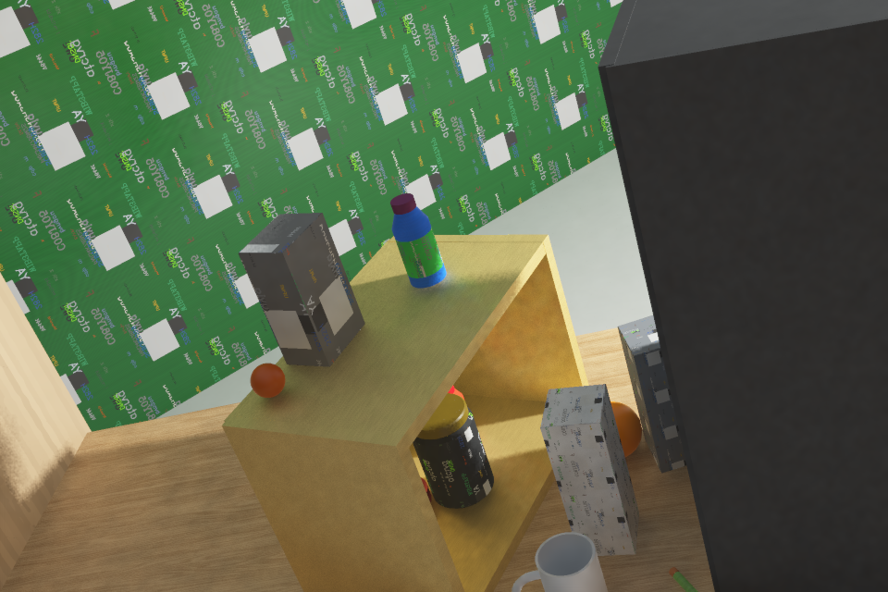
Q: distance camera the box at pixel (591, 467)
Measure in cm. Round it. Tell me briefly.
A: About 121 cm from the camera.
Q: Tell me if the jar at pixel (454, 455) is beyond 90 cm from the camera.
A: Yes.
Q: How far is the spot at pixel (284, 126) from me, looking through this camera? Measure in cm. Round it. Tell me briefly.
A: I'd say 329 cm.
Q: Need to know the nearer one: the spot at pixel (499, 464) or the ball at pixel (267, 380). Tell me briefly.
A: I'd say the ball at pixel (267, 380).
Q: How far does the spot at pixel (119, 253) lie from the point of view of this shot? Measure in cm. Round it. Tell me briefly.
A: Looks like 313 cm.
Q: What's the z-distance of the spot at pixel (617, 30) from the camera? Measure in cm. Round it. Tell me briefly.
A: Close to 94 cm.
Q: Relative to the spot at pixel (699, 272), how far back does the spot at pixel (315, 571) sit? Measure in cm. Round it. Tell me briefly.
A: The spot at pixel (315, 571) sits 36 cm further back.
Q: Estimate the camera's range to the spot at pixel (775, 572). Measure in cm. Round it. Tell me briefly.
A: Approximately 114 cm.
